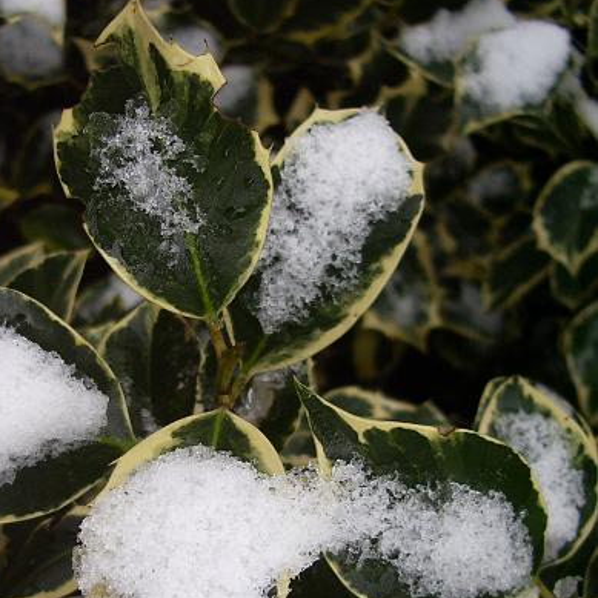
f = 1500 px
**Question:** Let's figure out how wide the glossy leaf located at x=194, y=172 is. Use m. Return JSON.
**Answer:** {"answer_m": 0.032}

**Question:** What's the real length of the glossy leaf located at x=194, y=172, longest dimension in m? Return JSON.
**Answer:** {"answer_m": 0.052}

